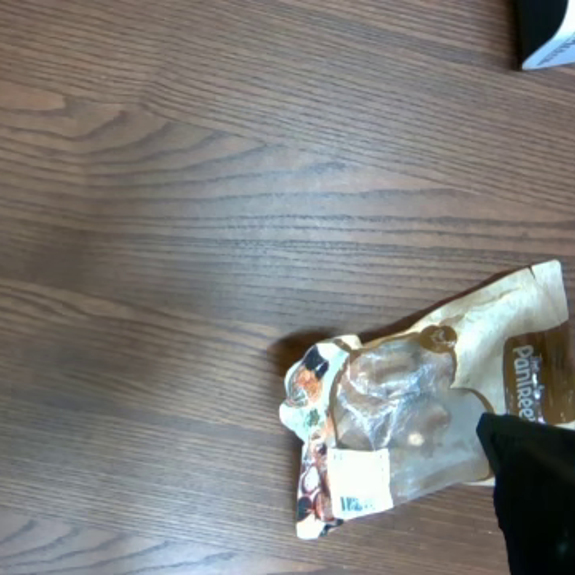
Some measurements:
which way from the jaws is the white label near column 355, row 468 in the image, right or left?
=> Right
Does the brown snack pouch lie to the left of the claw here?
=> No
